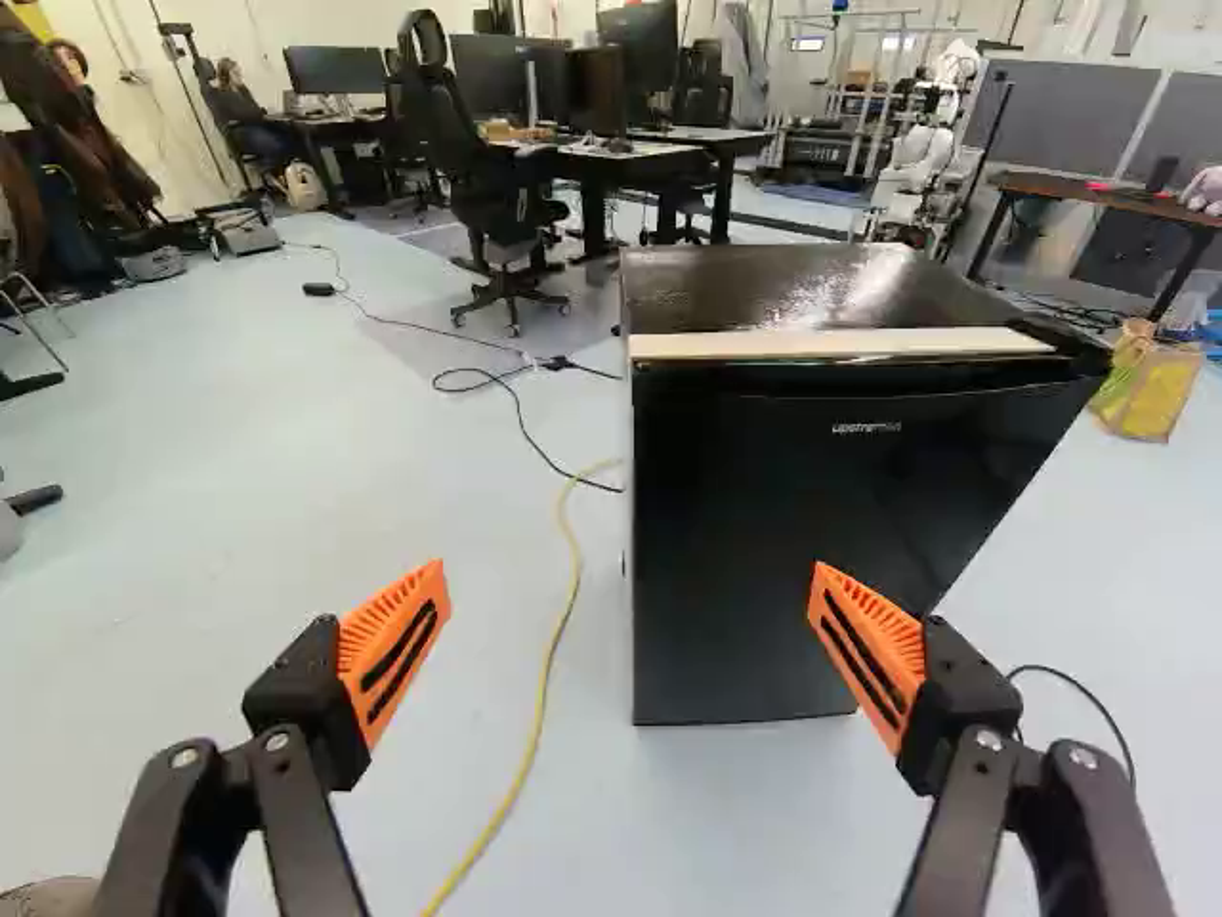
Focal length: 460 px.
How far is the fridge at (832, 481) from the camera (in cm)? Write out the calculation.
Real span ≈ 45.1 cm
Endpoints: (630, 487), (1034, 476)
Span in the image = sqrt((1034 - 630)^2 + (487 - 476)^2) = 404 px
Depth = focal length * real span / span in the image = 460 * 45.1 / 404 = 51.4 cm
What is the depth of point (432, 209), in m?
4.733
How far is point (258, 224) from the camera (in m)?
3.669
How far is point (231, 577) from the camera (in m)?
1.182
